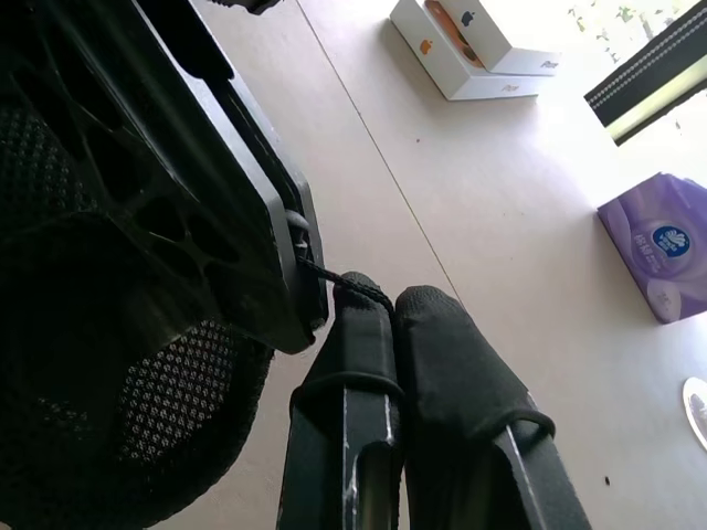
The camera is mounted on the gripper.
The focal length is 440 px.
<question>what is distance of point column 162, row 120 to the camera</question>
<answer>roughly 63 millimetres</answer>
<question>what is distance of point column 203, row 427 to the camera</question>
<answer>roughly 122 millimetres</answer>
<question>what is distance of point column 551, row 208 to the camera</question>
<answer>roughly 369 millimetres</answer>
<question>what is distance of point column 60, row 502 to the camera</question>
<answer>roughly 100 millimetres</answer>
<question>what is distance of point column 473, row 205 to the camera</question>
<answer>roughly 308 millimetres</answer>
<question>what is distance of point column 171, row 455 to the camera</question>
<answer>roughly 117 millimetres</answer>
